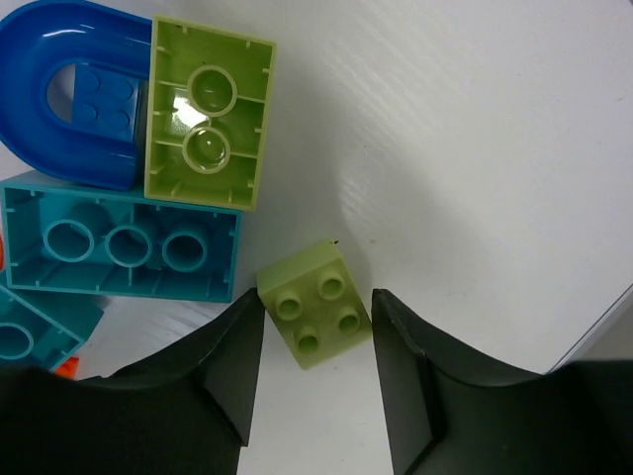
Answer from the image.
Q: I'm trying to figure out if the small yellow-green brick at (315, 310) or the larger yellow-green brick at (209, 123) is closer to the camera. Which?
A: The larger yellow-green brick.
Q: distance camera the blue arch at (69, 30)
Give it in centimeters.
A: ~10.0 cm.
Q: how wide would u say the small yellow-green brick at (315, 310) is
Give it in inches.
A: ~1.2 in.
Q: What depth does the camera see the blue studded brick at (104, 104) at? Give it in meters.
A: ~0.102 m.
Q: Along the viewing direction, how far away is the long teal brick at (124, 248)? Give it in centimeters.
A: ~11.5 cm.
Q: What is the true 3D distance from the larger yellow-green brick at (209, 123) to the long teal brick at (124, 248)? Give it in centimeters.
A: ~4.5 cm.
